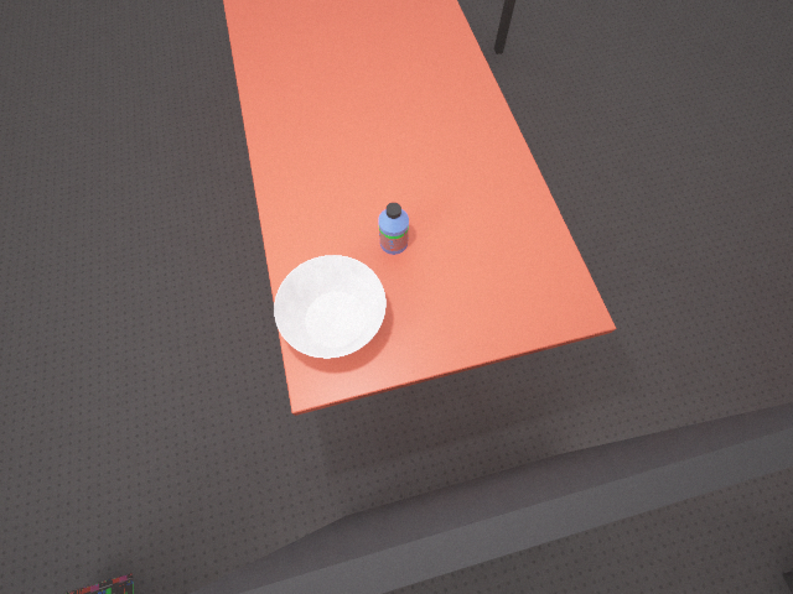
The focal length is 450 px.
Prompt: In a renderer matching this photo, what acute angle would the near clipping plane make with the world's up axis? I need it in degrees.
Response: 67 deg

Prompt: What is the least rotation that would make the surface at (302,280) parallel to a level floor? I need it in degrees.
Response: 62 deg

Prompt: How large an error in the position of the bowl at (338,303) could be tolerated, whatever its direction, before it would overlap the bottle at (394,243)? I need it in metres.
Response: 0.08m

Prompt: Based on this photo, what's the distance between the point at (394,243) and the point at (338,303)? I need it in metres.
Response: 0.17m

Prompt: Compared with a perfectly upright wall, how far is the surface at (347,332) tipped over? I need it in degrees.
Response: 90 deg

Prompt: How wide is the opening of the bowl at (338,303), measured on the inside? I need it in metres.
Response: 0.20m

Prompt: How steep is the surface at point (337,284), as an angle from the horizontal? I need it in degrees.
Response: 60 deg

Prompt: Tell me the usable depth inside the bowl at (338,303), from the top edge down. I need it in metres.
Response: 0.08m

